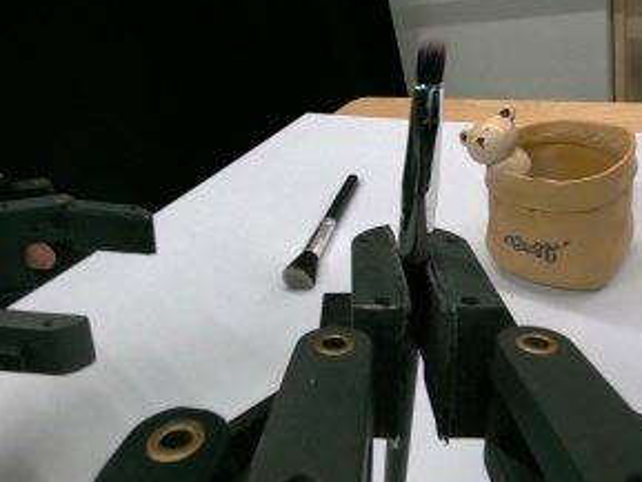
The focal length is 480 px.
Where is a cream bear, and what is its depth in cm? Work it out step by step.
Pixel: (489, 138)
Opposite edges: (485, 121), (512, 169)
Span in pixels = √((512 − 485)² + (169 − 121)²) = 55 px
Real span ≈ 2.9 cm
Distance = focal length × real span / span in pixels = 480 × 2.9 / 55 = 25.3 cm
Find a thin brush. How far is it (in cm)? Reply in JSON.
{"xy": [420, 165], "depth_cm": 9.0}
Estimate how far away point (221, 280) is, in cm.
40.0
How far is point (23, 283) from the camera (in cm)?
23.0
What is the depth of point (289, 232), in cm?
43.2
